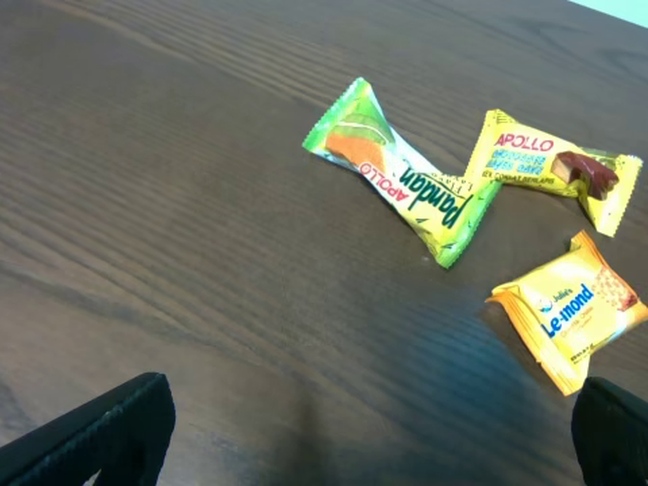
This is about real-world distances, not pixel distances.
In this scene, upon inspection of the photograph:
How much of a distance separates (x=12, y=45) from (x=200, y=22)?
0.13 meters

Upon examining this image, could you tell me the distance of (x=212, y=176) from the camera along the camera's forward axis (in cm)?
27.3

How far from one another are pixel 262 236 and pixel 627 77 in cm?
38.9

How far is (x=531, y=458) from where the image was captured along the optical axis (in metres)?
0.19

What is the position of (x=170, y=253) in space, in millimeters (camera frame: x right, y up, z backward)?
(-79, -5, -239)

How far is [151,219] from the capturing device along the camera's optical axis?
0.823 ft

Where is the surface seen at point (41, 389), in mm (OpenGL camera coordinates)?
(-118, -61, -196)

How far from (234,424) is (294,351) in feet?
0.13

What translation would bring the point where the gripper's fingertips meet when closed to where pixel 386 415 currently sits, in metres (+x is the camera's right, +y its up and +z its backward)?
(0.019, -0.044, -0.101)

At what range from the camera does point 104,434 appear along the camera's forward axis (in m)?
0.08

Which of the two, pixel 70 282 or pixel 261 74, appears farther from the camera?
pixel 261 74

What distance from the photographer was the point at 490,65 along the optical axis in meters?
0.38

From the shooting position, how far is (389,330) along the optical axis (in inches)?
8.70

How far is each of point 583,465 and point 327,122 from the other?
0.23m

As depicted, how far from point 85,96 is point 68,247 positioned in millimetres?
124

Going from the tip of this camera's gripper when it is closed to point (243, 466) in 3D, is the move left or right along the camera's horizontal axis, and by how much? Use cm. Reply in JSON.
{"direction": "left", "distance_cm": 4.2}

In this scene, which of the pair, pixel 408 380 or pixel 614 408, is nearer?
pixel 614 408

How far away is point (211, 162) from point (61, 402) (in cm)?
15.0

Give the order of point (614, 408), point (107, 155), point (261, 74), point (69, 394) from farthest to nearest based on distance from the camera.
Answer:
point (261, 74) > point (107, 155) > point (69, 394) > point (614, 408)

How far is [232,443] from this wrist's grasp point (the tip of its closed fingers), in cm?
11.4

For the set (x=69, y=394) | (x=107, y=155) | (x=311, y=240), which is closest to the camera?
(x=69, y=394)

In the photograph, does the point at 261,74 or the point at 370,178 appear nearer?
the point at 370,178

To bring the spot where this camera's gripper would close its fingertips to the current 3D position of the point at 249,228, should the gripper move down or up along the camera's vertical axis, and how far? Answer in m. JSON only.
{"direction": "up", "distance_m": 0.042}

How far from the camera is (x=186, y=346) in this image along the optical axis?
21.0 centimetres

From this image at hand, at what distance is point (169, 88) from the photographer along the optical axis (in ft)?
1.05

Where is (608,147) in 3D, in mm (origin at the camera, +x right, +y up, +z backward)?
(225, 76, -324)

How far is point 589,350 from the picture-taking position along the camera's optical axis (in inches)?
7.84
